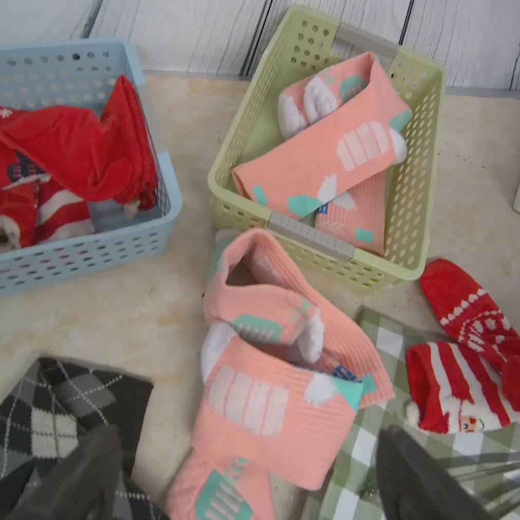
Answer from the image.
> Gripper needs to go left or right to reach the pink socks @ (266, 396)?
The lateral correction needed for the pink socks @ (266, 396) is to the right.
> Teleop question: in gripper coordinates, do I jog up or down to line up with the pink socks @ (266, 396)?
In the end effector's frame, the vertical direction toward the pink socks @ (266, 396) is down.
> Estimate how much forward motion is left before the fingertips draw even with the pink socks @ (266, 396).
The along-axis distance from the fingertips to the pink socks @ (266, 396) works out to 4.6 inches.
